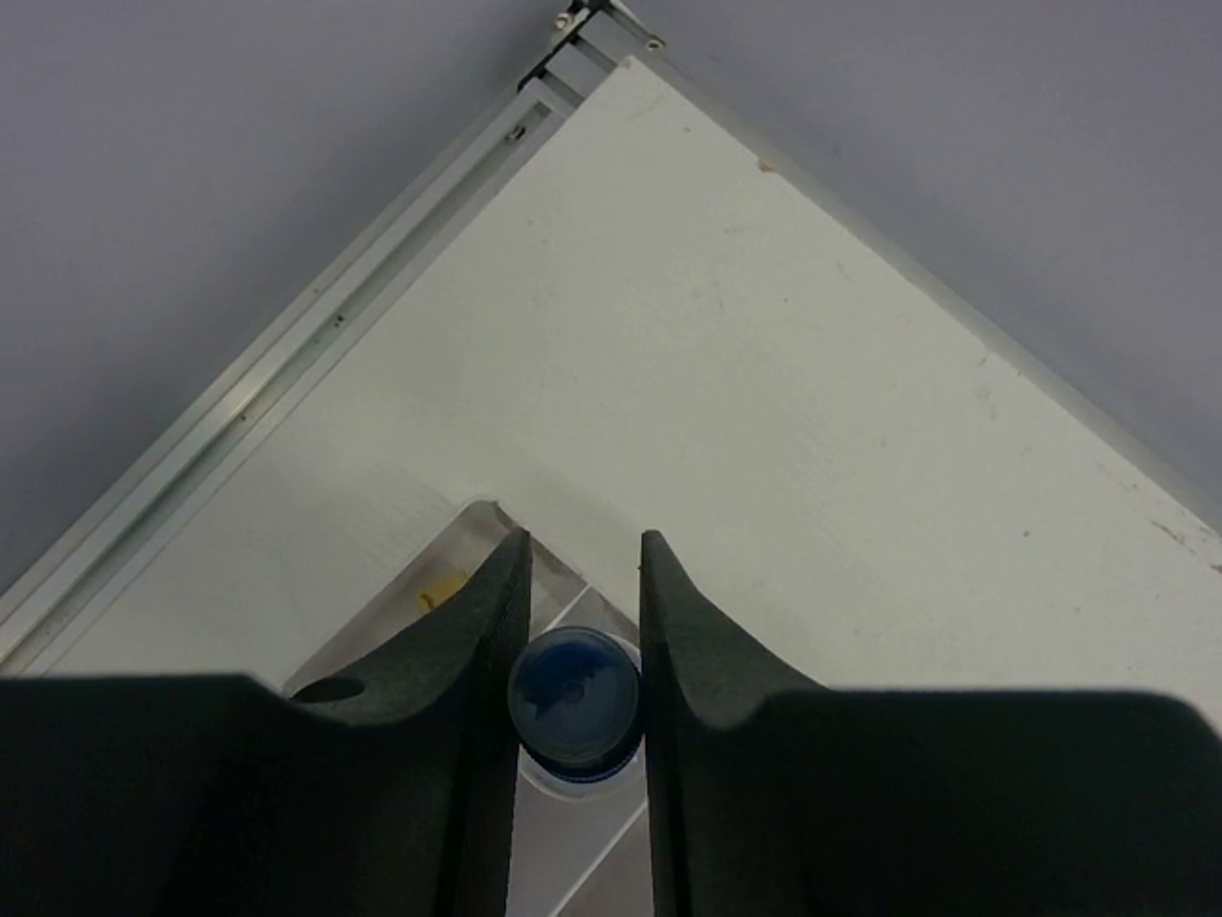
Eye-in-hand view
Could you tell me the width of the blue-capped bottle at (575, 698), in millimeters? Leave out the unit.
19

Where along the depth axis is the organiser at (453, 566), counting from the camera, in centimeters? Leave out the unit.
28.9

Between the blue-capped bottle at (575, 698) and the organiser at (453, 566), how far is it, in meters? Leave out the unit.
0.191

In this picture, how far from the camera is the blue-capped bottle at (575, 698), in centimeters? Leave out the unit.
10.7

